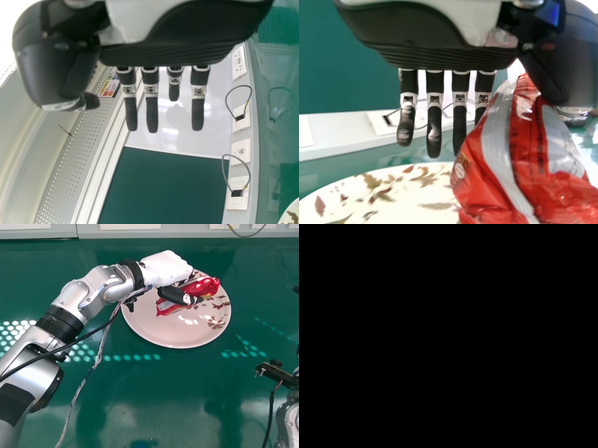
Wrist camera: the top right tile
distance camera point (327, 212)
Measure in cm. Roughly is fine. 15
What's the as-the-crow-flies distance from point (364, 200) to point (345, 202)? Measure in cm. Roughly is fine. 2
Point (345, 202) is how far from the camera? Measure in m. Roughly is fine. 0.17
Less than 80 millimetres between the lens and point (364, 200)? Nope
